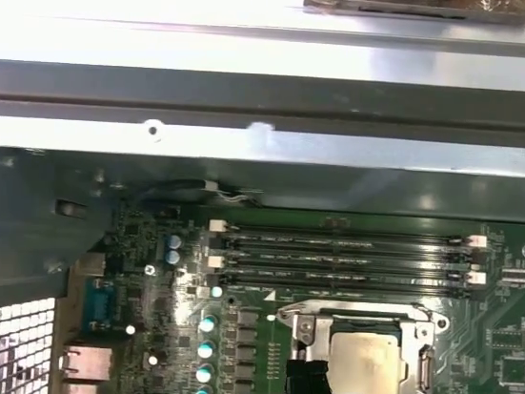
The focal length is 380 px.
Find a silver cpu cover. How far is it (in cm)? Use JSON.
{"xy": [374, 345], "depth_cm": 21.6}
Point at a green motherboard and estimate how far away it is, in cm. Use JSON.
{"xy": [199, 279], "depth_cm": 22.6}
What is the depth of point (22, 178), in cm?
11.9
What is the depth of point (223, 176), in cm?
17.1
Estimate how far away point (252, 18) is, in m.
0.262
